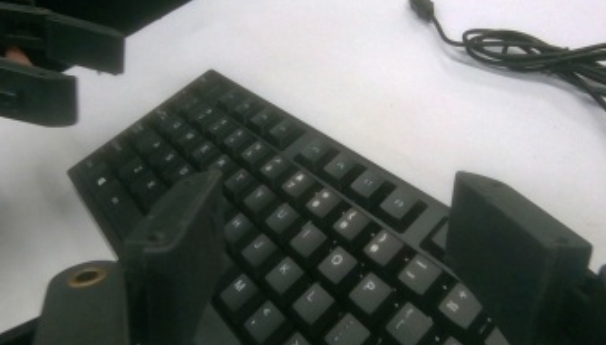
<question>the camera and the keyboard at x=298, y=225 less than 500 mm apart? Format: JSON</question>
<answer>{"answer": true}</answer>
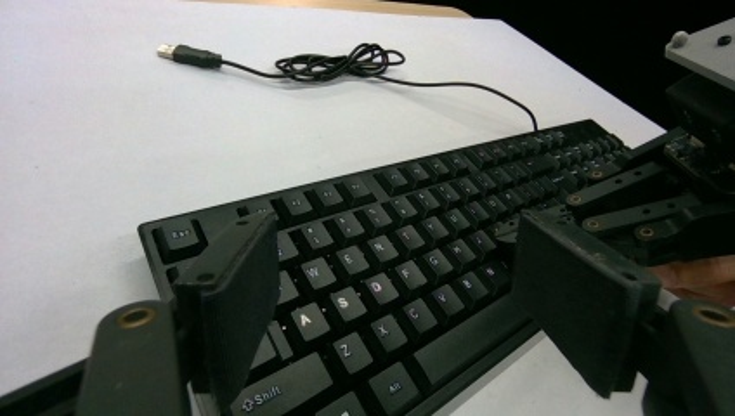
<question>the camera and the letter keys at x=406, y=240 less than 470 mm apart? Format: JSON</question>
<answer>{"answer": true}</answer>
